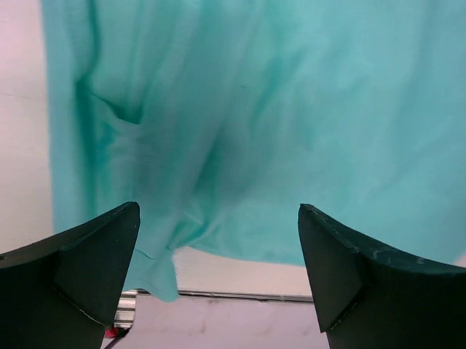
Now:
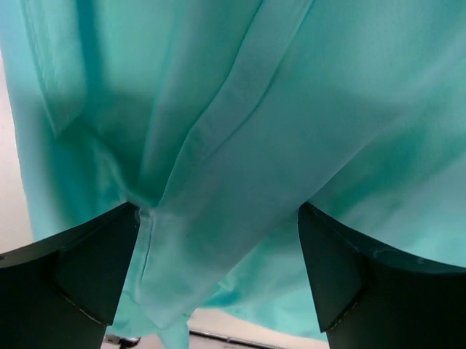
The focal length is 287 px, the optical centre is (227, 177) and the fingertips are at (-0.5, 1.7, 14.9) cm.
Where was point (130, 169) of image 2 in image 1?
[119, 109]
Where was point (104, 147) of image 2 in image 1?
[101, 102]
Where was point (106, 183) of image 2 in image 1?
[101, 134]
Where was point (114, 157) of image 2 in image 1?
[108, 105]
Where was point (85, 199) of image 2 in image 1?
[87, 150]
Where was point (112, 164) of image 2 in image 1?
[107, 111]
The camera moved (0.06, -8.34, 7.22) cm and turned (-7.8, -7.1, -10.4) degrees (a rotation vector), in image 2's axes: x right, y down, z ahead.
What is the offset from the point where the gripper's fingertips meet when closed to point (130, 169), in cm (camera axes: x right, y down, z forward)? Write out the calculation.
Same point in image 1: (119, 109)
Lens distortion: small
Corrected for the turn = (119, 109) rotated by (7.8, 7.1, 10.4) degrees = (171, 54)
Parallax in y = 54 - 169 = -115 px
Pixels from centre = 54 - 177 = -123 px
Depth = (focal length × move down - pixels from centre × move ahead) / parallax = (287 × (-8.34) - (-123) × 7.22) / (-115) = (-2393.58 - (-888.06)) / (-115) = -1505.52 / (-115) = 13.1 cm
Right of the camera = (x - centre x) × depth / focal length = (130 - 227) × 13.1 / 287 = -4.4 cm
Down from the camera = (y - centre y) × depth / focal length = (169 - 177) × 13.1 / 287 = -0.4 cm
From the fingertips = (right, down, depth) - fingertips = (-4.4, -0.4, 13.1) - (-0.5, 1.7, 14.9) = (-3.9, -2.1, -1.8) cm
Between the fingers? no
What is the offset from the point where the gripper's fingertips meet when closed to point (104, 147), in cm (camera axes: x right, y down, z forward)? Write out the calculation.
Same point in image 1: (101, 102)
Lens distortion: small
Corrected for the turn = (101, 102) rotated by (7.8, 7.1, 10.4) degrees = (155, 44)
Parallax in y = 44 - 147 = -103 px
Pixels from centre = 44 - 177 = -133 px
Depth = (focal length × move down - pixels from centre × move ahead) / parallax = (287 × (-8.34) - (-133) × 7.22) / (-103) = (-2393.58 - (-960.26)) / (-103) = -1433.32 / (-103) = 13.9 cm
Right of the camera = (x - centre x) × depth / focal length = (104 - 227) × 13.9 / 287 = -6.0 cm
Down from the camera = (y - centre y) × depth / focal length = (147 - 177) × 13.9 / 287 = -1.5 cm
From the fingertips = (right, down, depth) - fingertips = (-6.0, -1.5, 13.9) - (-0.5, 1.7, 14.9) = (-5.5, -3.2, -1.0) cm
Between the fingers? no
